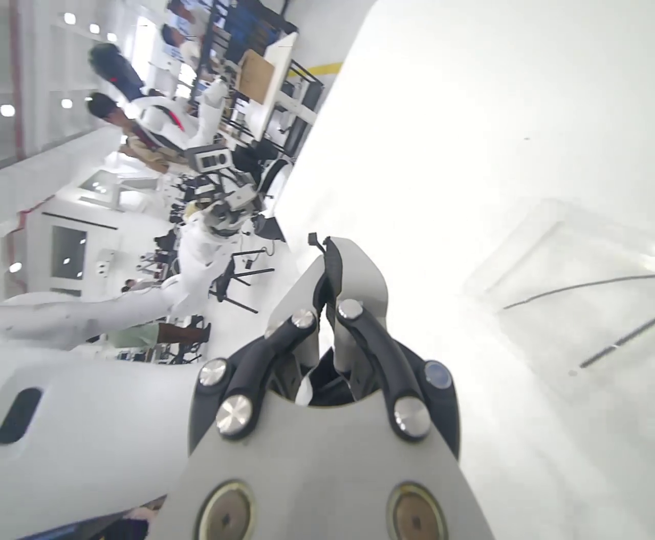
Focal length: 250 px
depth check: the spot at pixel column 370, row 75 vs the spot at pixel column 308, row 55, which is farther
The spot at pixel column 308, row 55 is deeper.
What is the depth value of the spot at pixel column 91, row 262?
That's 419.9 centimeters.
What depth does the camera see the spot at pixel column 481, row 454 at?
It's about 19.8 centimeters away.
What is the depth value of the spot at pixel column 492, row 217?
Approximately 23.8 centimeters.
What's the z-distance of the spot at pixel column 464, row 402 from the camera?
Roughly 21.8 centimeters.
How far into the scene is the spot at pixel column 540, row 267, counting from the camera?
It's about 19.9 centimeters away.
